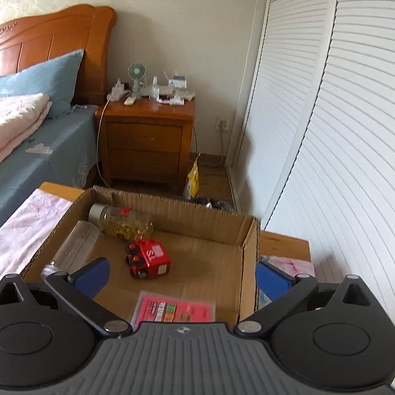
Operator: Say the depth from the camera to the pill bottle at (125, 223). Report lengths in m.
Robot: 0.304 metres
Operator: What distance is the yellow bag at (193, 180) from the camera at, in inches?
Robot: 39.1 inches
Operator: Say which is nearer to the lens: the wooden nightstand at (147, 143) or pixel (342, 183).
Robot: pixel (342, 183)
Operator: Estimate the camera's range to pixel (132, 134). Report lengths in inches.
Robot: 41.2 inches
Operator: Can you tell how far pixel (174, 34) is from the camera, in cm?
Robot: 106.2 centimetres
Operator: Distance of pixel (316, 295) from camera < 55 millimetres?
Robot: no
